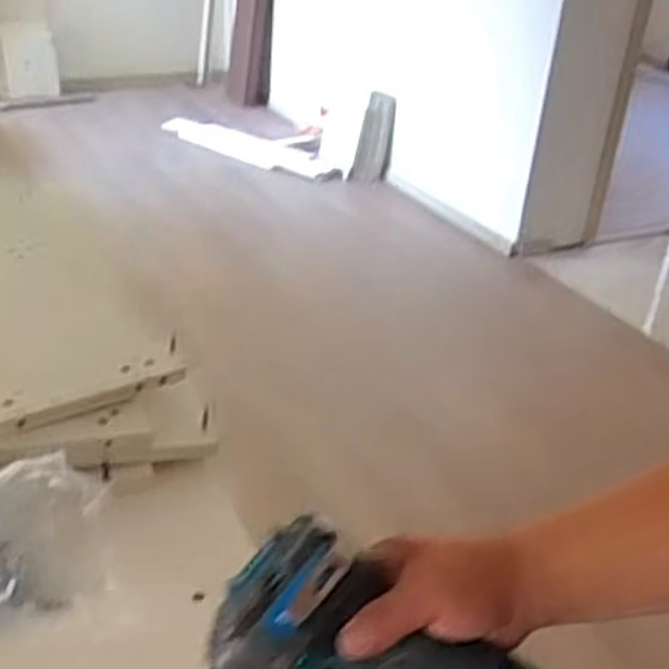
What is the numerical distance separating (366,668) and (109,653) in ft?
1.026

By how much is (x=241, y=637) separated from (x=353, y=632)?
0.211 ft

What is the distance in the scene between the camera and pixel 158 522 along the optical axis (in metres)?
0.885

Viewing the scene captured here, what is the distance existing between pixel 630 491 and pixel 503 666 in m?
0.131

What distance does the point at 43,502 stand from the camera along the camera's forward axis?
68.9cm

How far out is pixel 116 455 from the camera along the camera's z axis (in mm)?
967

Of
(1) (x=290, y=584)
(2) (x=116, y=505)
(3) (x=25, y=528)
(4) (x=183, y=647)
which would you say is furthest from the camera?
(2) (x=116, y=505)

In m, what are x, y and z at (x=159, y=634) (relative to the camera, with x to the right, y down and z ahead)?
(-0.155, 0.265, 0.780)

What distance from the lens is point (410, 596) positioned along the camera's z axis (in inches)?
20.60

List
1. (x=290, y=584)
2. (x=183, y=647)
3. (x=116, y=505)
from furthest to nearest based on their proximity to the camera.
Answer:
(x=116, y=505) > (x=183, y=647) > (x=290, y=584)

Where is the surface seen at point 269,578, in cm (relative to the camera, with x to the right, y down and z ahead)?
(-3.7, 14.1, 51.2)

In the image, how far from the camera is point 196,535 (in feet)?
2.916

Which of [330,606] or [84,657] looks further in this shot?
[84,657]

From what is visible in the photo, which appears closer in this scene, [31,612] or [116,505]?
[31,612]

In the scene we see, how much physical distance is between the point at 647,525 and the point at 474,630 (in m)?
0.124

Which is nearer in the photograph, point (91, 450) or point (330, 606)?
point (330, 606)

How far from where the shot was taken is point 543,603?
21.60 inches

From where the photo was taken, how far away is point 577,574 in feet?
1.805

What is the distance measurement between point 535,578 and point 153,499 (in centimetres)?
47.7

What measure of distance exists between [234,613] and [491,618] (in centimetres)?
15.5

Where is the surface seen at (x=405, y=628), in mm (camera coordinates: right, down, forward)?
(41, 171, 517)

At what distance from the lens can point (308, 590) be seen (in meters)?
0.508

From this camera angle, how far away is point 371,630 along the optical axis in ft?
1.682
